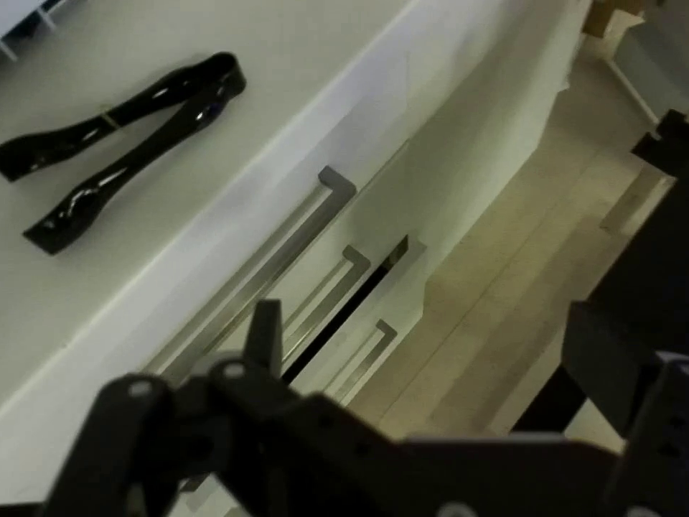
Prompt: what depth is point <410, 390> at
I need it in inches. Number only.
Response: 44.9

Prompt: Looking at this photo, what's the depth of point <55, 434>? I need it in inches. Number only.
Response: 13.0

Prompt: Give me the depth of point <201, 126>. I need it in inches. Number only.
Response: 12.6

Prompt: Estimate, in the real 3D scene, the distance from point <410, 390> to point <291, 413>. I need it in inches. Number only.
Response: 42.8

Prompt: Please report the distance between the lens and point <291, 413>. I need it in inches. Number only.
Response: 3.7

Prompt: Point <118, 356>: more than 31 inches from the lens or not? Write 1 for yes and 0 for no.
Response: 0

